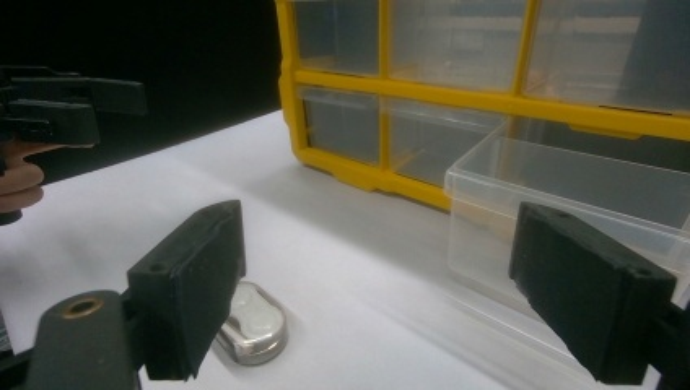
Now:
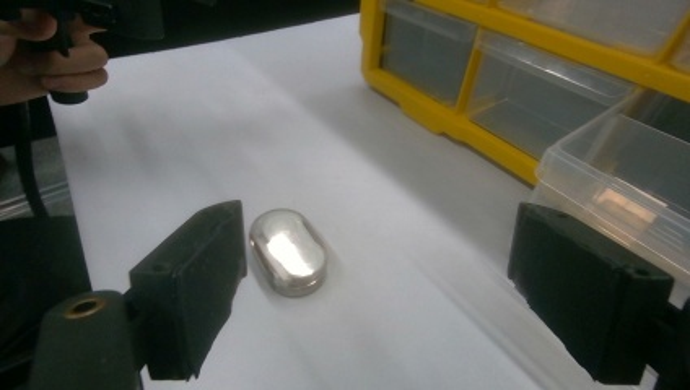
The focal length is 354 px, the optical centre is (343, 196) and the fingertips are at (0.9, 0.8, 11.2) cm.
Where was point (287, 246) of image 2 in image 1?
[244, 315]
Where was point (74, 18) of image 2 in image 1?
[10, 139]
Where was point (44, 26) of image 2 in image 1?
out of view
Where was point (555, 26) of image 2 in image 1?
[438, 84]
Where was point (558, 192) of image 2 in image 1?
[481, 207]
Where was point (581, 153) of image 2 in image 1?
[483, 170]
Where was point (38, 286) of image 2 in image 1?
out of view
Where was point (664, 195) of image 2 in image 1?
[569, 195]
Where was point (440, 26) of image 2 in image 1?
[350, 102]
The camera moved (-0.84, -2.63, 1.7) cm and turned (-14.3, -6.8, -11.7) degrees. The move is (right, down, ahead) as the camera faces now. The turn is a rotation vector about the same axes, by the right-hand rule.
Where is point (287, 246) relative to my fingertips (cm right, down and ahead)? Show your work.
Same point in image 1: (244, 315)
Lens distortion: small
Without the rotation = (244, 315) rotated by (14.3, 6.8, 11.7) degrees = (279, 205)
Shift in y = 205 - 246 = -41 px
Pixels from centre = 205 - 196 = 9 px
Depth = (focal length * move down - pixels from centre * move ahead) / shift = (354 * (-2.63) - 9 * 1.7) / (-41) = (-931.02 - 15.3) / (-41) = -946.32 / (-41) = 23.1 cm
Right of the camera = (x - centre x) * depth / focal length = (287 - 343) * 23.1 / 354 = -3.7 cm
Down from the camera = (y - centre y) * depth / focal length = (246 - 196) * 23.1 / 354 = 3.3 cm
From the fingertips = (right, down, depth) - fingertips = (-3.7, 3.3, 23.1) - (0.9, 0.8, 11.2) = (-4.6, 2.5, 11.9) cm
Between the fingers? no
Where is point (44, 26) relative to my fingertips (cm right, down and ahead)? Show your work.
Same point in image 1: out of view, so can't triangulate
Depth ~ 21.1 cm
Right of the camera = (x - centre x) * depth / focal length = (44 - 343) * 21.1 / 354 = -17.8 cm
Down from the camera = (y - centre y) * depth / focal length = (26 - 196) * 21.1 / 354 = -10.1 cm
From the fingertips = (right, down, depth) - fingertips = (-17.8, -10.1, 21.1) - (0.9, 0.8, 11.2) = (-18.7, -10.9, 9.9) cm
Between the fingers? no
